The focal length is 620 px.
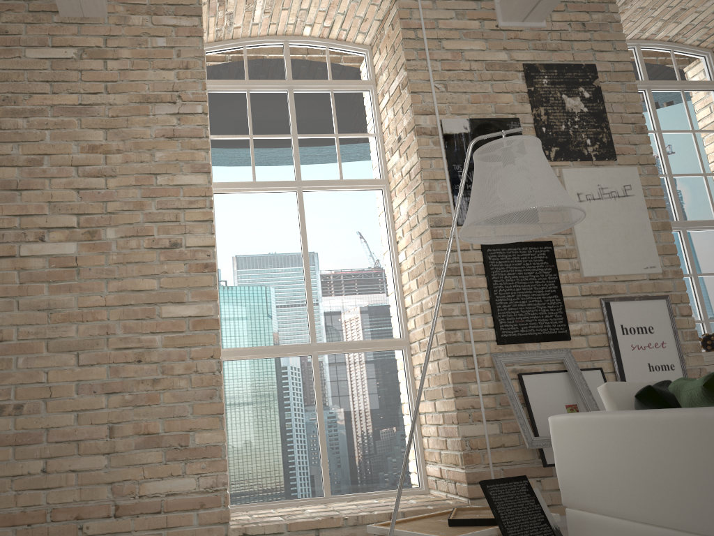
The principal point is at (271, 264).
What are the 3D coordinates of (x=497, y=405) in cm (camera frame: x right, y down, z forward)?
(142, 89, 391)

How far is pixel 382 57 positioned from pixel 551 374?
8.85ft

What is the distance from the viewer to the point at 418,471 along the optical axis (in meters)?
4.42

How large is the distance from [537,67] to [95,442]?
13.1 ft

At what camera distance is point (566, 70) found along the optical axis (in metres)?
4.60

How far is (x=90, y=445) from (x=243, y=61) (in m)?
3.20

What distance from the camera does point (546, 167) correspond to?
2259 mm

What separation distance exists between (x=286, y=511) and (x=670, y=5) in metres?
5.05

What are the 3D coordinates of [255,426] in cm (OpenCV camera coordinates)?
(-11, 113, 436)

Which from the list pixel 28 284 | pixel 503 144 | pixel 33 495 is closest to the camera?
pixel 503 144

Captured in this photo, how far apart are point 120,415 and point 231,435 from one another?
3.24 ft

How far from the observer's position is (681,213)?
5221 mm

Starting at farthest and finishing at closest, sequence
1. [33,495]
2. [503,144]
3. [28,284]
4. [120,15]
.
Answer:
1. [120,15]
2. [28,284]
3. [33,495]
4. [503,144]

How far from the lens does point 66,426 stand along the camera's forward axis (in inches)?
140

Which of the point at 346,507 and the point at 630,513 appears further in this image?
the point at 346,507

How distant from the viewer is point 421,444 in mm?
4426

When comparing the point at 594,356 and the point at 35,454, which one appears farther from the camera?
the point at 594,356

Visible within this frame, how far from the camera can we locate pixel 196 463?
3584 millimetres

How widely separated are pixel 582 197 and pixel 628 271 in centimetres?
59

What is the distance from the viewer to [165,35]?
4.27m

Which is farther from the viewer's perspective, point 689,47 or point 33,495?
point 689,47

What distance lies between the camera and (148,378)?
368 cm

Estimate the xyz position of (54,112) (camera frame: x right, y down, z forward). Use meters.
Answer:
(-1.41, -0.99, 4.02)
